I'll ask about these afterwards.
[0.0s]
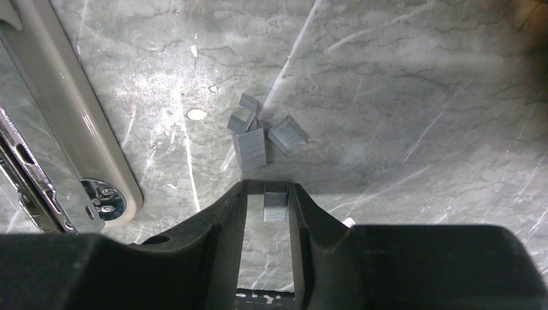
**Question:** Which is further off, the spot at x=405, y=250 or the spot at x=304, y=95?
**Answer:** spot at x=304, y=95

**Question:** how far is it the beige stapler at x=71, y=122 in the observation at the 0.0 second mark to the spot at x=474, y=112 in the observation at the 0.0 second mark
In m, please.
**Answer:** 0.185

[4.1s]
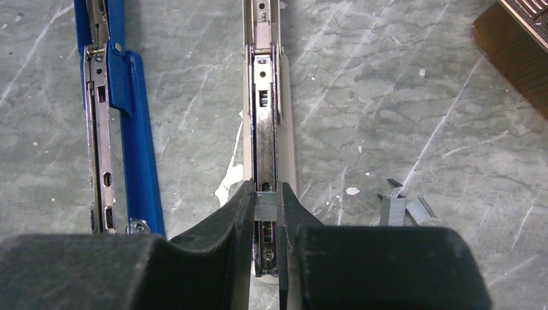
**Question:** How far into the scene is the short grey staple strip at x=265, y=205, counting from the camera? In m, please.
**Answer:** 0.155

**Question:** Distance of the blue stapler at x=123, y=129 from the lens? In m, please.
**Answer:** 0.191

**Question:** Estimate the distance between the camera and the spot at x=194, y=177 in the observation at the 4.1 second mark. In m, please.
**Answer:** 0.196

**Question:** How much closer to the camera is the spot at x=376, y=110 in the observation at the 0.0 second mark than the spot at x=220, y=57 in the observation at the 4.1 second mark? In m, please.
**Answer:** 0.073

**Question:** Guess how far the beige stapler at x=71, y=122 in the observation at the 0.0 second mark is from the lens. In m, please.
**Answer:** 0.123

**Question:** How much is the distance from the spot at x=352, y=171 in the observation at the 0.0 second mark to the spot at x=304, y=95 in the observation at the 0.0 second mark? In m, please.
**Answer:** 0.050

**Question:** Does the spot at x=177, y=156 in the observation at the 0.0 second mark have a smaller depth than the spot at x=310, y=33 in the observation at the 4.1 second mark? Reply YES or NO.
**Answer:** YES

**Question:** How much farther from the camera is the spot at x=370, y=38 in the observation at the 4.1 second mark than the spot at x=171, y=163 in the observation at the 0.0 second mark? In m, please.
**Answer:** 0.053

